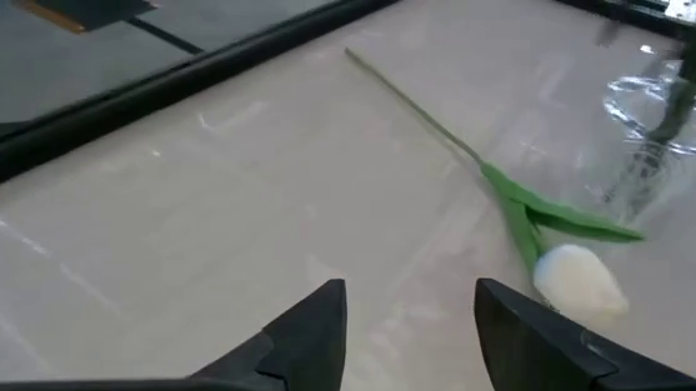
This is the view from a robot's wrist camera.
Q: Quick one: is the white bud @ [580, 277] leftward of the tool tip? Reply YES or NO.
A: NO
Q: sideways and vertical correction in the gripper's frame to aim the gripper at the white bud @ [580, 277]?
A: right by 9.0 cm and down by 3.4 cm
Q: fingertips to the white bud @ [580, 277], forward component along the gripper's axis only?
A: 8.0 cm
